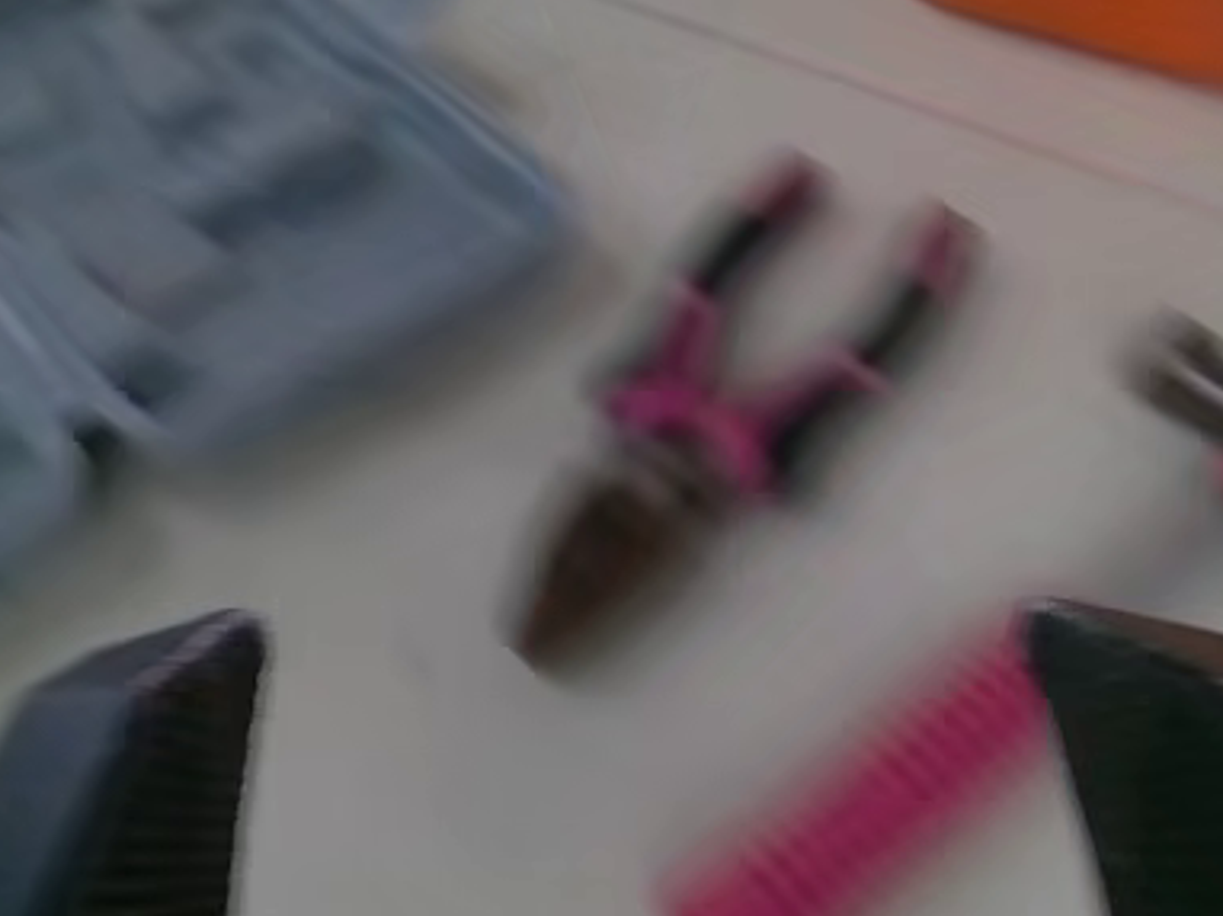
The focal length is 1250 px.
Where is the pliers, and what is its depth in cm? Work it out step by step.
Pixel: (702, 449)
Edge pixels: (642, 357), (802, 485)
Size in the image = √((802 − 642)² + (485 − 357)²) = 205 px
Real size ≈ 4.3 cm
Distance from the camera = focal length × real size / size in the image = 1250 × 4.3 / 205 = 26.2 cm
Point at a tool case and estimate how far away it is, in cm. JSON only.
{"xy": [104, 184], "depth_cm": 31.0}
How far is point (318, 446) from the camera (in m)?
0.262
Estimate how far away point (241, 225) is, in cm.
30.1
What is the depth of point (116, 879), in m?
0.066
